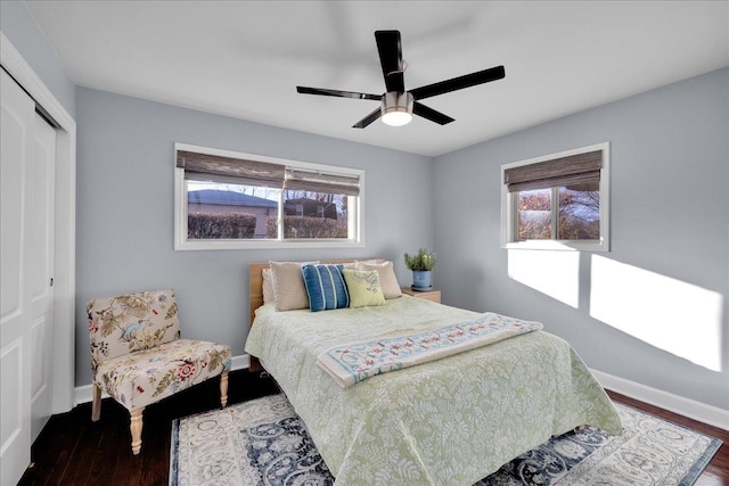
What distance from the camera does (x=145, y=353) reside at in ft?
7.72

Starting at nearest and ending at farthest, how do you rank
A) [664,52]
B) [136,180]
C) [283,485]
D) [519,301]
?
1. [283,485]
2. [664,52]
3. [136,180]
4. [519,301]

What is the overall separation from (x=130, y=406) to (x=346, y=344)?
1354 millimetres

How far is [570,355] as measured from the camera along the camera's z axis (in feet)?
6.68

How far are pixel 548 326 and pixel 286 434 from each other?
276 centimetres

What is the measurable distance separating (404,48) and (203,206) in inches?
91.8

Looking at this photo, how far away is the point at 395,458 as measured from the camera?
1.24m

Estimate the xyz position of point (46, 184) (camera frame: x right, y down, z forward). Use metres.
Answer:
(-2.20, -0.40, 2.20)

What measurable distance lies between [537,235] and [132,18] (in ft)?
12.6

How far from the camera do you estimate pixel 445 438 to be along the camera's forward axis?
1.40 meters

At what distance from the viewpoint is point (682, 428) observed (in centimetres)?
221

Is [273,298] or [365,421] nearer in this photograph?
[365,421]

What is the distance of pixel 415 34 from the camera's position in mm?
1918

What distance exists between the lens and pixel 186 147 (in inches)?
116

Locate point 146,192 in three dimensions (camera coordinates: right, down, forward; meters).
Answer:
(-1.92, -0.44, 2.80)

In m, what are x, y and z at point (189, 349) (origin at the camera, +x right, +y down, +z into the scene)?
(-1.30, 0.80, 2.37)

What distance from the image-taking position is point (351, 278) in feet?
9.83

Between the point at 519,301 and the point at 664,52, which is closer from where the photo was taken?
the point at 664,52

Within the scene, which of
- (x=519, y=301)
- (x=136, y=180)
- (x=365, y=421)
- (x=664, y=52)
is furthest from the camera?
(x=519, y=301)

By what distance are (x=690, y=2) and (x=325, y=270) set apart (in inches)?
113

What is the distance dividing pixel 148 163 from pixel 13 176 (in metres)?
1.30

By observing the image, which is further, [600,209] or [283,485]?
[600,209]

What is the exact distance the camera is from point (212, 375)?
232cm
